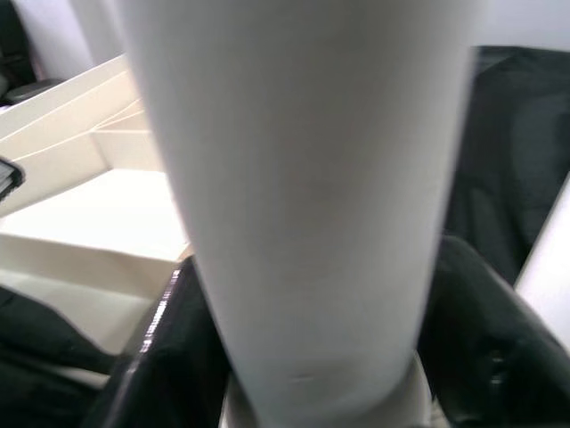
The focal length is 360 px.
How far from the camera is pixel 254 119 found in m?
0.047

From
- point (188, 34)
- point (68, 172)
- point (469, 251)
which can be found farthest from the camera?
point (68, 172)

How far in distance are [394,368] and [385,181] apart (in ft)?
0.104

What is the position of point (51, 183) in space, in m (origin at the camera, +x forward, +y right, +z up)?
(0.277, -0.181, 0.021)

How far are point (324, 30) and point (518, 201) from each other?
1.128 feet

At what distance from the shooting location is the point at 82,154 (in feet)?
0.988

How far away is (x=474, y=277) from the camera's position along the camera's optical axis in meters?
0.064

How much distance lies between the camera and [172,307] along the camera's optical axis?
6.0 centimetres

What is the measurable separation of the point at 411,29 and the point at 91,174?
1.028 feet

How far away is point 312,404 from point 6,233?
228 mm

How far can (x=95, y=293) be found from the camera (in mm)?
206

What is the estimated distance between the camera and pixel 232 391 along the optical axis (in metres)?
0.064

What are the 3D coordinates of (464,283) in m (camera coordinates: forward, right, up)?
(0.062, 0.031, -0.013)

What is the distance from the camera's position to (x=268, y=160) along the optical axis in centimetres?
4.9

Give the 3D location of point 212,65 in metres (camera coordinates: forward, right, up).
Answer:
(0.044, -0.009, 0.018)

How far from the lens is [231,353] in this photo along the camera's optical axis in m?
0.061

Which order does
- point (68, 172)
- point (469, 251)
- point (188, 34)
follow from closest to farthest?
1. point (188, 34)
2. point (469, 251)
3. point (68, 172)

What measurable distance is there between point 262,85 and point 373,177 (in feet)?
0.064

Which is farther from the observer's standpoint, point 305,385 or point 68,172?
point 68,172

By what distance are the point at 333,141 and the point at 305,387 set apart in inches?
1.50

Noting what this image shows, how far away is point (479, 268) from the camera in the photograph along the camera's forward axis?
0.216ft

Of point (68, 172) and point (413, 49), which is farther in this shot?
point (68, 172)
